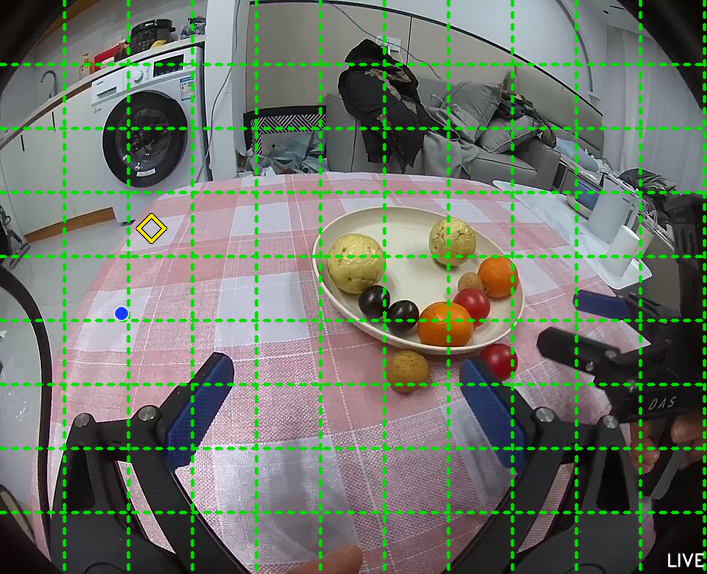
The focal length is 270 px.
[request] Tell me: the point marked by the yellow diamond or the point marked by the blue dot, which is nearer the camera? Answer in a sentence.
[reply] That would be the point marked by the blue dot.
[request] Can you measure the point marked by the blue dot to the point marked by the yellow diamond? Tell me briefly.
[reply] ~15.9 cm
